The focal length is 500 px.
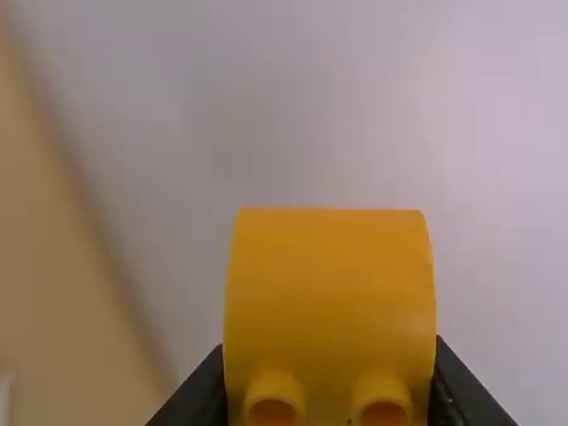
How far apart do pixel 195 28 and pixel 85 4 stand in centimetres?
3.4

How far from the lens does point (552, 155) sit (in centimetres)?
14.6

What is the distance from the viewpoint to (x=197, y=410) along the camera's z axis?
6.9cm

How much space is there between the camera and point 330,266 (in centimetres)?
7.9

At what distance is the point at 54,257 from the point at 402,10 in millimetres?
132

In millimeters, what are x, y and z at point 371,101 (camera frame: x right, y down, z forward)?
(27, -34, 149)

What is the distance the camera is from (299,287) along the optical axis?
3.07 inches

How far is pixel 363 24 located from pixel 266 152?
48mm

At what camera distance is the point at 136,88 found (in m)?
0.155

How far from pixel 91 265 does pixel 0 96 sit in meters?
0.058

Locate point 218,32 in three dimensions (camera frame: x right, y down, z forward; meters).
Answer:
(-0.020, -0.054, 0.149)

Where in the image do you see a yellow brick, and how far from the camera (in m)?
[329,284], 0.078 m

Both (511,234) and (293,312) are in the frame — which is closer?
(293,312)

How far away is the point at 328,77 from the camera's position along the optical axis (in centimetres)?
14.8

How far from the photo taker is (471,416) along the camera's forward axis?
64mm

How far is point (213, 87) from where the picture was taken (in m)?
0.152

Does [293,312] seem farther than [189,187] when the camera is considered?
No
